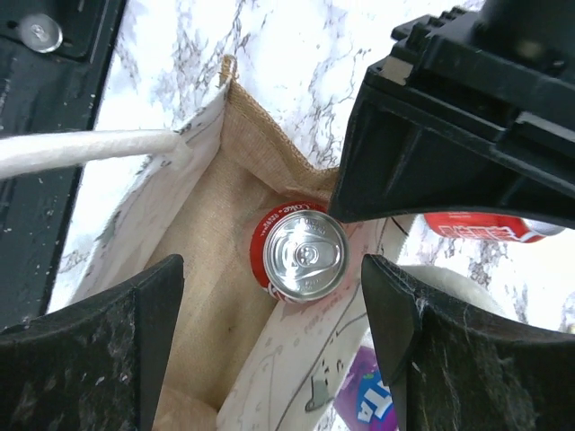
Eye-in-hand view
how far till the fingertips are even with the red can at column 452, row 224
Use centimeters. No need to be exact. 11 centimeters
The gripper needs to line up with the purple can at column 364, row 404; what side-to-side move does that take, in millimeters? right by 61 millimeters
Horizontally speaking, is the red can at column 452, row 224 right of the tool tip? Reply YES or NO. YES
